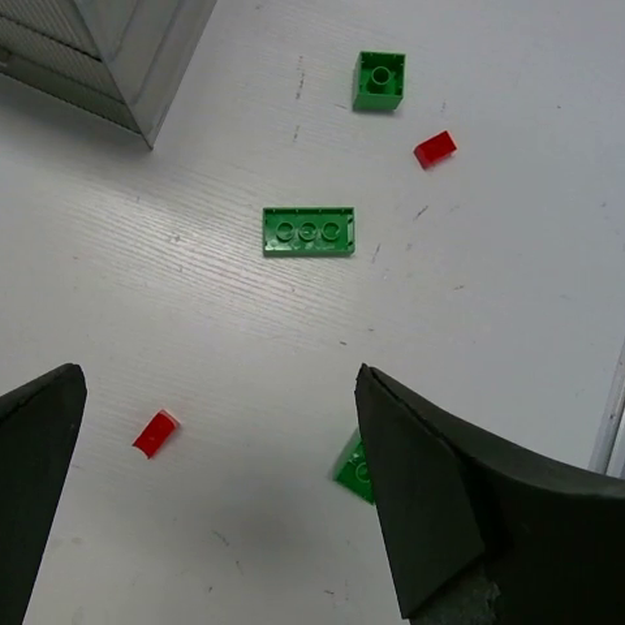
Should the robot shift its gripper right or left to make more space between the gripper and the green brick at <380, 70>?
left

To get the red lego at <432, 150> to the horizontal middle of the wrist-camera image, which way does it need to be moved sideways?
left

